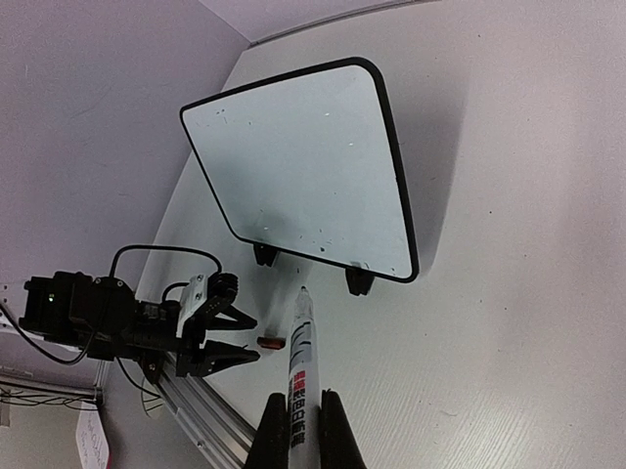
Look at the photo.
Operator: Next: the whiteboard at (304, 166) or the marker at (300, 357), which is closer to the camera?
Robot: the marker
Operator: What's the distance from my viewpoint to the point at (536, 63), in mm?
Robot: approx. 303 mm
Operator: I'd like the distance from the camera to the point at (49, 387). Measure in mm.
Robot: approx. 623 mm
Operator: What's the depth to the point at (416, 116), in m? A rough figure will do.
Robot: approx. 0.40 m
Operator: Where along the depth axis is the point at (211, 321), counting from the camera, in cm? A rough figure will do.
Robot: approx. 43 cm
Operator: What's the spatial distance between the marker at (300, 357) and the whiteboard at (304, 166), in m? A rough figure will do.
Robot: approx. 0.23 m
